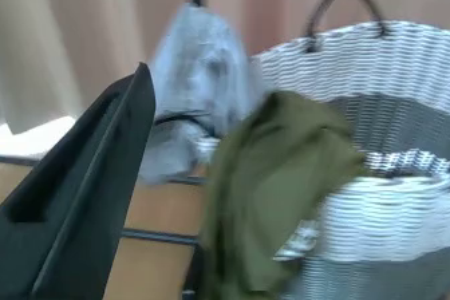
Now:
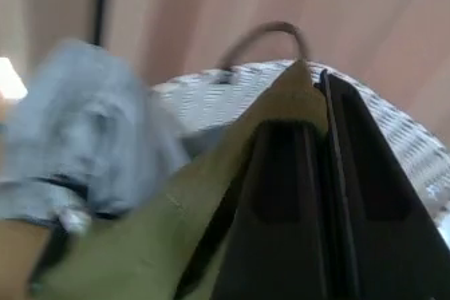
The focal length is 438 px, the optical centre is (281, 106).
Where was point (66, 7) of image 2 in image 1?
hidden
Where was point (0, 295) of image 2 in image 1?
out of view
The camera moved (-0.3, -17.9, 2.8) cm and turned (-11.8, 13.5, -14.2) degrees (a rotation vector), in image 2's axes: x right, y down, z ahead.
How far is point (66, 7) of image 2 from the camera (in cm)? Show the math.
In image 1: hidden, so can't triangulate
Depth by eye ≈ 79.4 cm
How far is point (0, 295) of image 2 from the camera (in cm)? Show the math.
In image 1: out of view, so can't triangulate
Depth by eye ≈ 66.2 cm
